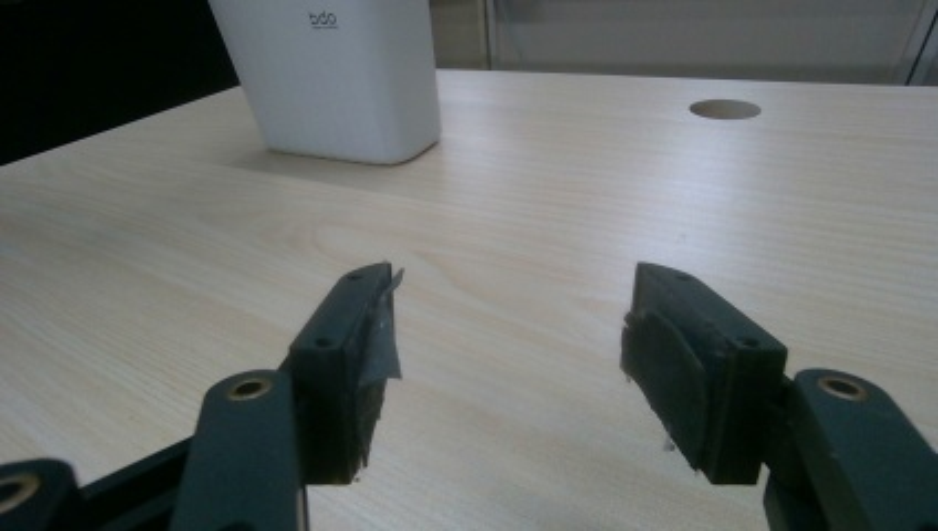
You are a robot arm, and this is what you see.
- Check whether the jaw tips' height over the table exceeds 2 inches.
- Yes
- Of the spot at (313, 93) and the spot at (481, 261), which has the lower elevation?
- The spot at (481, 261)
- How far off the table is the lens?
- 5.2 inches
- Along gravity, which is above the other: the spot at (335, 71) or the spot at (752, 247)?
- The spot at (335, 71)
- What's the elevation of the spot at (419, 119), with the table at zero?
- 1.1 inches
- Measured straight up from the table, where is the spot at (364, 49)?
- 3.1 inches
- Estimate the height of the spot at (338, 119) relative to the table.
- 1.3 inches
